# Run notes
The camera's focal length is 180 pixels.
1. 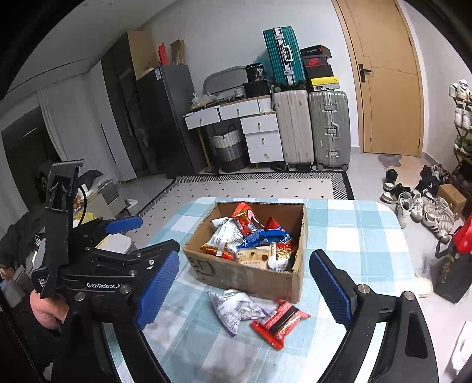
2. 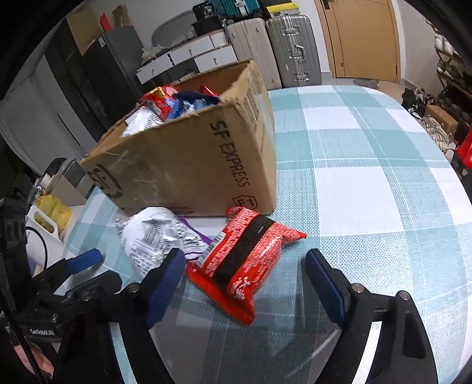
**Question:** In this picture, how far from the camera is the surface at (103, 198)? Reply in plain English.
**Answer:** As far as I can tell, the surface at (103, 198) is 0.33 metres from the camera.

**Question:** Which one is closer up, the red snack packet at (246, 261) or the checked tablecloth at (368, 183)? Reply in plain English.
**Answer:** Checking the red snack packet at (246, 261) against the checked tablecloth at (368, 183), the one with less depth is the red snack packet.

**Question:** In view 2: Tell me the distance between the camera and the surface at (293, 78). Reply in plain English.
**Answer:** The surface at (293, 78) has a depth from the camera of 1.37 metres.

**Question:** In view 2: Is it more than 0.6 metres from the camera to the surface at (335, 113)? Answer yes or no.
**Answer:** no

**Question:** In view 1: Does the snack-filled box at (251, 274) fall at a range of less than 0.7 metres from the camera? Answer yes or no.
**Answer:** yes

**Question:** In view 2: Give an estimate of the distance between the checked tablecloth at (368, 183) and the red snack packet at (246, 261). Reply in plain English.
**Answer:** Measured point to point, the checked tablecloth at (368, 183) and the red snack packet at (246, 261) are 0.15 metres apart.

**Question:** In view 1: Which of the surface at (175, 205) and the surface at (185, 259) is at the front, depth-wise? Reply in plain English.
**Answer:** Measured from the camera, the closer of the surface at (175, 205) and the surface at (185, 259) is the surface at (185, 259).

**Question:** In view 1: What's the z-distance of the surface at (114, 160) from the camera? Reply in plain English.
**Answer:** From the lens, the surface at (114, 160) is about 2.86 metres away.

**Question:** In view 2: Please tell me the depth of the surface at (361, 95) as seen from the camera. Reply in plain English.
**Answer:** The surface at (361, 95) appears at a camera distance of 0.28 metres.

